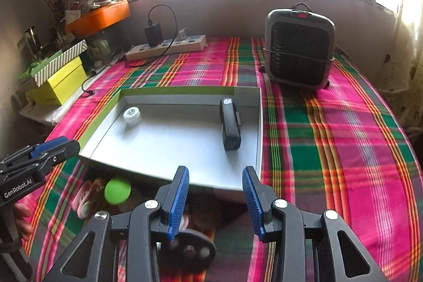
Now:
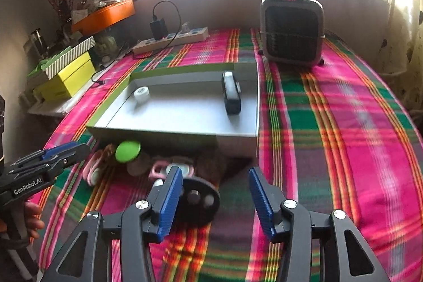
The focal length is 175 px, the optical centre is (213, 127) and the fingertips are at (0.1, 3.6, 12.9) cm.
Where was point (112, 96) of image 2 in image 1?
[101, 115]
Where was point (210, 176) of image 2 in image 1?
[205, 225]
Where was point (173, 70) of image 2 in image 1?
[166, 90]
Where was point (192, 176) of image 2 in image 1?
[187, 229]
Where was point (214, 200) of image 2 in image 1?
[209, 252]
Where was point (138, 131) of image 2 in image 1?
[127, 169]
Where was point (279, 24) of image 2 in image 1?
[286, 43]
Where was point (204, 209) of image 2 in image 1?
[199, 260]
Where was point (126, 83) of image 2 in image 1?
[116, 99]
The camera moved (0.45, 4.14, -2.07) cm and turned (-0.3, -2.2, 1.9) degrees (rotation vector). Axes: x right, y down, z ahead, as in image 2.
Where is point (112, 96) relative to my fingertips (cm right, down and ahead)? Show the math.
Match in image 1: (101, 115)
Lens distortion: too large to triangulate
Depth by eye ~ 26.5 cm
Right of the camera ~ -17.7 cm
Down from the camera ~ -5.4 cm
From the fingertips = (right, down, depth) - fingertips = (-17.7, -5.4, 26.5) - (0.1, 3.6, 12.9) = (-17.8, -9.0, 13.6) cm
Would the fingertips close on that exact spot? no
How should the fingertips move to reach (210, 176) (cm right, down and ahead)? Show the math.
Match in image 1: (205, 225)
Lens distortion: too large to triangulate
Depth by eye ~ 15.5 cm
Right of the camera ~ -0.3 cm
Down from the camera ~ 4.5 cm
From the fingertips = (right, down, depth) - fingertips = (-0.3, 4.5, 15.5) - (0.1, 3.6, 12.9) = (-0.4, 0.9, 2.6) cm
Would the fingertips close on that exact spot? no
